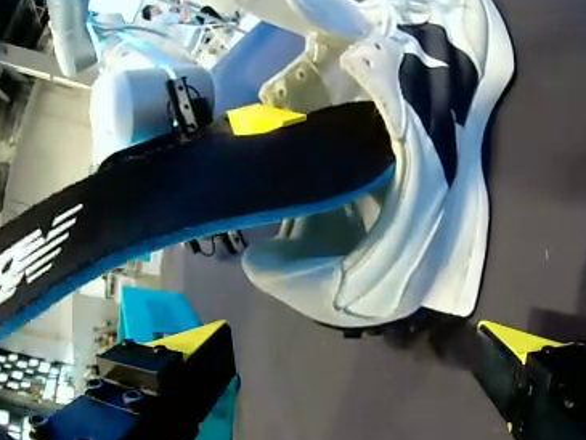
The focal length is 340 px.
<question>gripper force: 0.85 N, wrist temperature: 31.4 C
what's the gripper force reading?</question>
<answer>0.85 N</answer>
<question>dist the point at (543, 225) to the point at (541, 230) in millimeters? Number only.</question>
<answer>3</answer>
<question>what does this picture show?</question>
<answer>it shows a black and blue insole partway in a white shoe, seen from a robot gripper's camera.</answer>
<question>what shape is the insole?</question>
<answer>it's a long, flat strip with a gentle curve.</answer>
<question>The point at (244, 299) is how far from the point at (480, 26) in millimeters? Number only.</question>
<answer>392</answer>
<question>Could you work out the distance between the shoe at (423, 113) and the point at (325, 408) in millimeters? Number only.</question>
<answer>251</answer>
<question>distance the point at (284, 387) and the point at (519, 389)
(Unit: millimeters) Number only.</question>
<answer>300</answer>
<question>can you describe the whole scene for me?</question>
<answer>a white shoe sits on a dark gray surface with a black insole, blue along its edge, sticking out of its opening. black gripper fingers with yellow tips show at the bottom of the view, and another yellow tip shows behind the insole. the background on the left is a cluttered room with white robot-like equipment.</answer>
